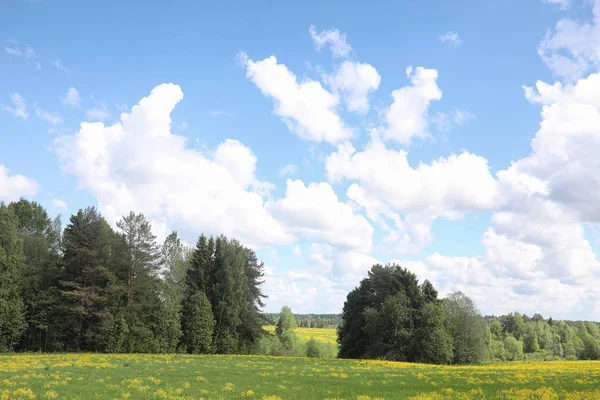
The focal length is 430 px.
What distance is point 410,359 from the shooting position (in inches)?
2633

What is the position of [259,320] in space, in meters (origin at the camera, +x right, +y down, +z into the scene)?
(-7.41, 22.04, 79.56)

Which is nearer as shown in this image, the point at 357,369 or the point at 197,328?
the point at 357,369

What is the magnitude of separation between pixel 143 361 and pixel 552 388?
34.0 metres

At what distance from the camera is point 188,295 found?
72.7 m

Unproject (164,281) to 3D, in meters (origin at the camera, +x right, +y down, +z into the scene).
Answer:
(-21.34, 12.84, 68.50)

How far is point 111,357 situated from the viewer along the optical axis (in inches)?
1868

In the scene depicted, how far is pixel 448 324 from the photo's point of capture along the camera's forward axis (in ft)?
233

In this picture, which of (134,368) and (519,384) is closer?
(519,384)

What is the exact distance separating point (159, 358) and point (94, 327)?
64.8ft

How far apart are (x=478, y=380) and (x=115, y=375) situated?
24515 millimetres

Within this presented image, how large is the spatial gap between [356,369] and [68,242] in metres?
48.0

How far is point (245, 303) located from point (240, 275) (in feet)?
20.4

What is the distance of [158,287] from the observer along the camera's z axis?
66.8 metres

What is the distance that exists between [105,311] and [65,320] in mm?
6606

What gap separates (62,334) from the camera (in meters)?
62.4

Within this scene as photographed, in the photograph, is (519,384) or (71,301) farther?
(71,301)

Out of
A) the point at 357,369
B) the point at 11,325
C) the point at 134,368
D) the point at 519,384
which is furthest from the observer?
the point at 11,325

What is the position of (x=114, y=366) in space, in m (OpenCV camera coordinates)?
(-14.73, 13.22, 34.53)

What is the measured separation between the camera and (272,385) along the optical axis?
25109 mm

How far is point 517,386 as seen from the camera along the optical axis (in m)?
26.7

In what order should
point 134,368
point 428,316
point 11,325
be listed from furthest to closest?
1. point 428,316
2. point 11,325
3. point 134,368

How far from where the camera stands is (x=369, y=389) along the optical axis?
24.1m
